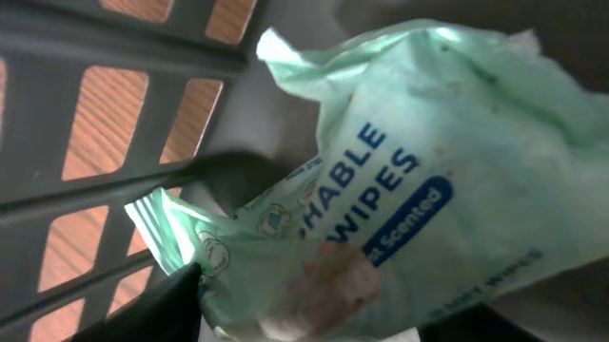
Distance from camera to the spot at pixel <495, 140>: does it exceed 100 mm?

no

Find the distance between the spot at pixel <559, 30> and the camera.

Relative to the camera, the spot at pixel <559, 30> sits at a depth of 91 mm.

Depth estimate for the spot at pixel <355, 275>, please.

The range from the camera to the spot at pixel <355, 275> is 75 mm.

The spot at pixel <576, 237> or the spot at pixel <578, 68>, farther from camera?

Between the spot at pixel <576, 237> and the spot at pixel <578, 68>, the more distant from the lens is the spot at pixel <578, 68>.

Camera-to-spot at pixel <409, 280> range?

The camera is separated from the spot at pixel <409, 280> by 76 mm.

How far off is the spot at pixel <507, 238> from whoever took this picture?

Looking through the camera, the spot at pixel <507, 238> is about 72 mm away.

